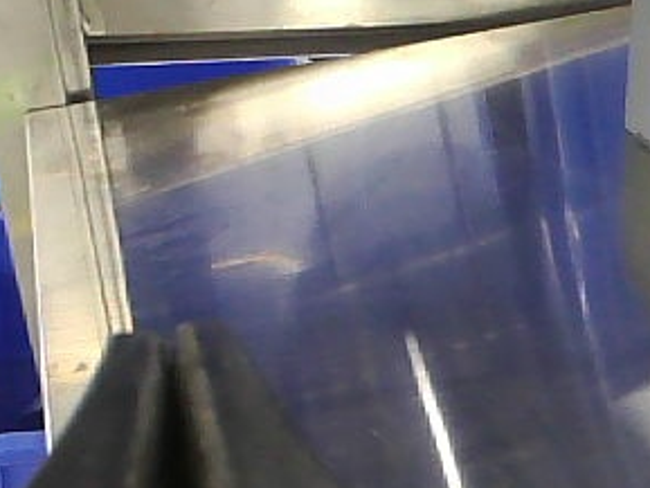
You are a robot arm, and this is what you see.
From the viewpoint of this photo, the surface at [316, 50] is 64 cm away.
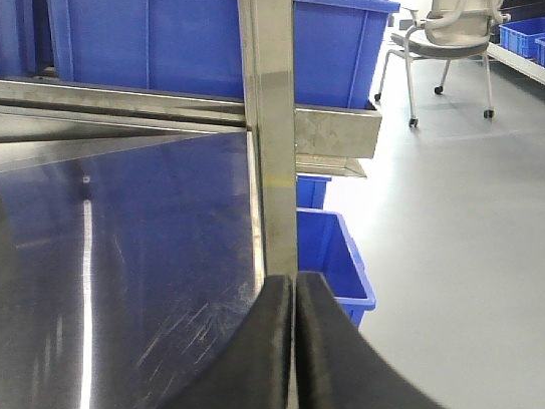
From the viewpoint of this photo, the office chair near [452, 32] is 266 cm away.
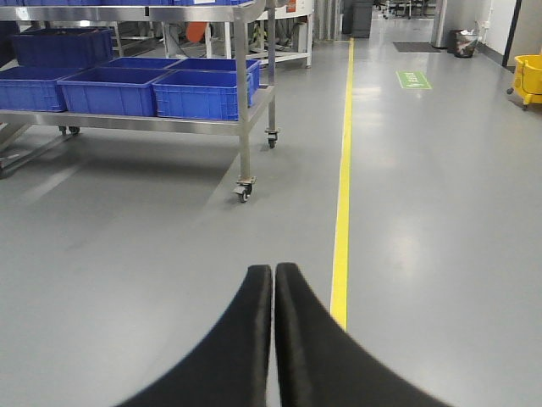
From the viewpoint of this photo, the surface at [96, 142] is 256 cm away.
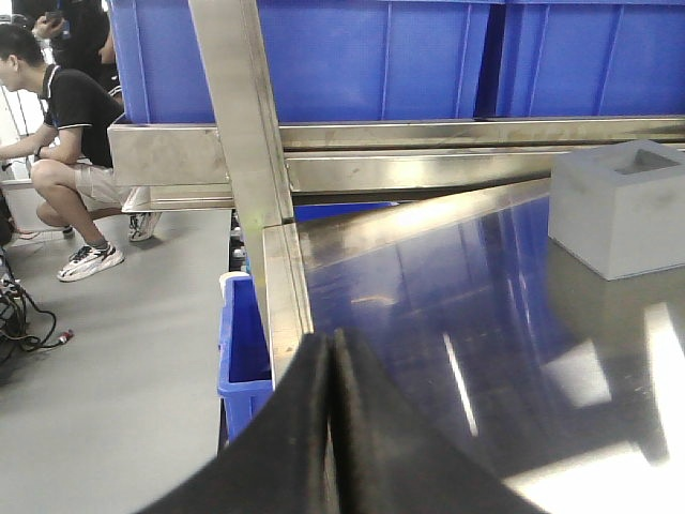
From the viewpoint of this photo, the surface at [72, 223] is 225 cm away.
